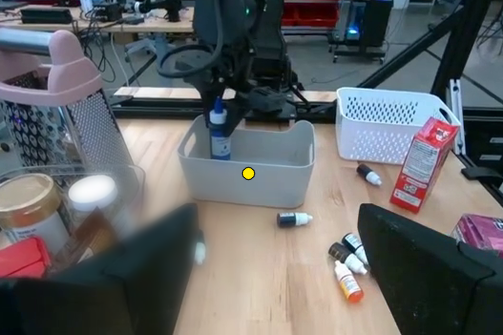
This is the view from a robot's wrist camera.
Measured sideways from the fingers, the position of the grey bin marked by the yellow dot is 0.017 m to the left.
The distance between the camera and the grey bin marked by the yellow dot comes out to 0.411 m.
